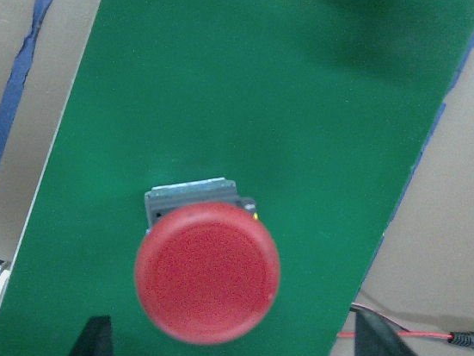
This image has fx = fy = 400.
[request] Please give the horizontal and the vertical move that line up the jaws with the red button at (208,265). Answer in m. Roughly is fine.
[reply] Left by 0.01 metres, up by 0.03 metres.
